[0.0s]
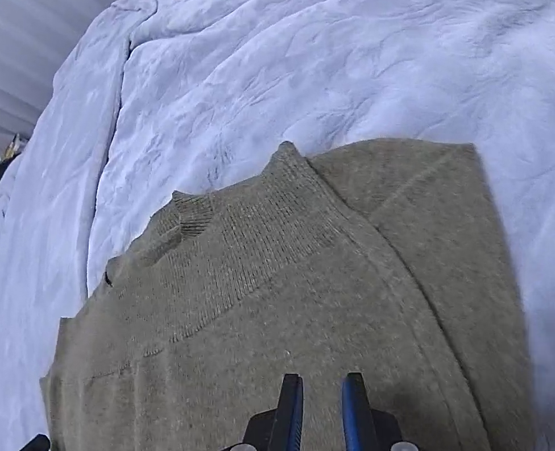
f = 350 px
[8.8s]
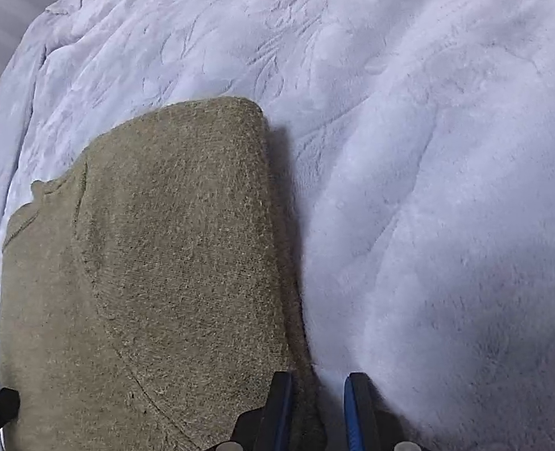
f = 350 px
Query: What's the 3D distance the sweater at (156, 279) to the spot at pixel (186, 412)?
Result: 5.1 centimeters
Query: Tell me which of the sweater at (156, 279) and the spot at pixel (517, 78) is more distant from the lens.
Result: the sweater at (156, 279)
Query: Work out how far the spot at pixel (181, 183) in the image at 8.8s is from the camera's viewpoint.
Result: 14.0 centimeters
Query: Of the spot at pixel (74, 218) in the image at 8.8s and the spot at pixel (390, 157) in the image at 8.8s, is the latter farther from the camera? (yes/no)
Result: no
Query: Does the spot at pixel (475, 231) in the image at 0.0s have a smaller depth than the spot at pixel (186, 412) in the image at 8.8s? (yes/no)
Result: no
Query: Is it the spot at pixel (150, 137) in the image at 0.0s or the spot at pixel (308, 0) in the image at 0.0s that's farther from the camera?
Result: the spot at pixel (150, 137) in the image at 0.0s
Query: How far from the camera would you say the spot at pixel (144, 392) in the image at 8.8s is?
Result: 11.8 centimeters
